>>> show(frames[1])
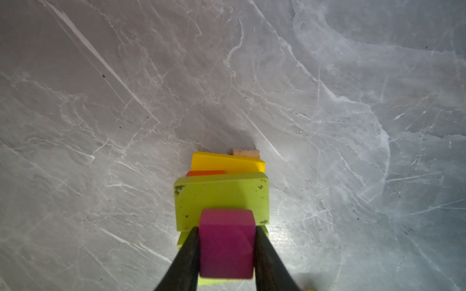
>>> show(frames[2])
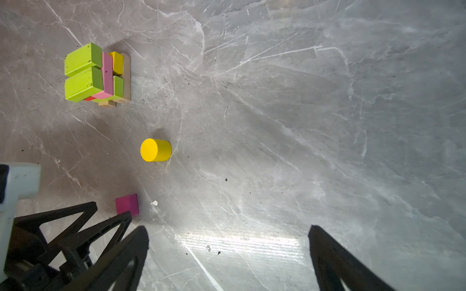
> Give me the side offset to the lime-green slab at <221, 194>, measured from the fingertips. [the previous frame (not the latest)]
Left by 0.3 centimeters.
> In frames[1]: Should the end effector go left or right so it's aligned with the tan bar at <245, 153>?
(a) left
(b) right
b
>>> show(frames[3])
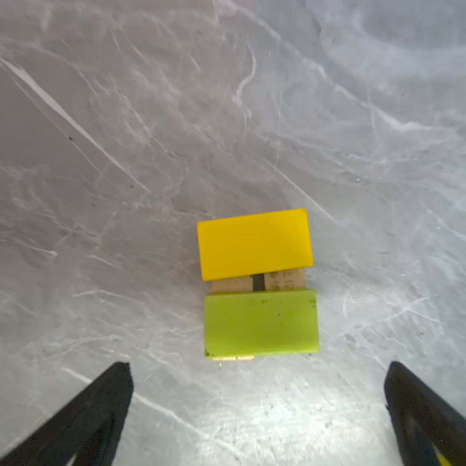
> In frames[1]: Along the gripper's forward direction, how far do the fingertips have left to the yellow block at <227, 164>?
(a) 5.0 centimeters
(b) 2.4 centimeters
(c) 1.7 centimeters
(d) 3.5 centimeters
a
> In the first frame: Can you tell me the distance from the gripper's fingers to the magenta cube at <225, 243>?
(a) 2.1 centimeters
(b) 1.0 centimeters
b
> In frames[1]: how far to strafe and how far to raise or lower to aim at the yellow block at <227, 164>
Right by 0.1 centimeters, up by 1.4 centimeters.
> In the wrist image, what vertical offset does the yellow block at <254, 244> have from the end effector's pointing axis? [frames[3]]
Up by 1.7 centimeters.
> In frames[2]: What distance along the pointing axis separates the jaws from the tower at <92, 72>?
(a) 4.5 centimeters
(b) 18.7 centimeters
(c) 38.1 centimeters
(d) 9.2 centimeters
b
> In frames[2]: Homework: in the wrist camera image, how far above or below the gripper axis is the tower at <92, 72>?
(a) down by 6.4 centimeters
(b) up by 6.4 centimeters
b
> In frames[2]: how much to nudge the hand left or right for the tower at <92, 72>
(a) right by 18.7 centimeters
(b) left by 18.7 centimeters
b
